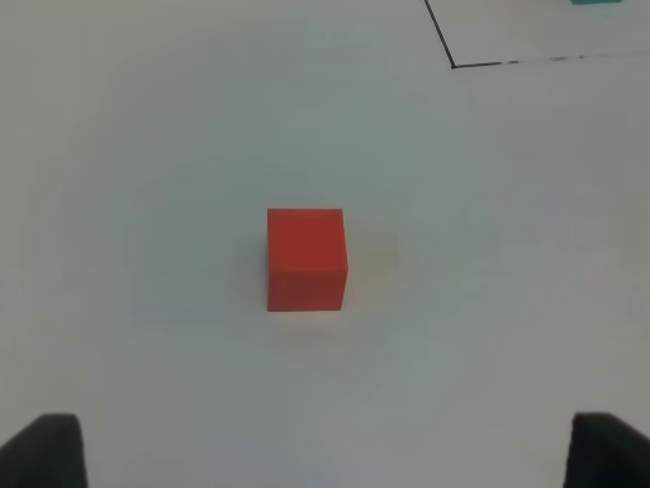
1. Guess how far the red cube at pixel (x=307, y=260) is from the lens. A rough figure will do.
Roughly 356 mm from the viewpoint.
2. camera to the rectangle at pixel (x=456, y=60) distance pls
A rough figure will do.
About 496 mm from the camera.
3. Does the camera see the point at (x=242, y=160) at a greater distance than the point at (x=285, y=425)?
yep
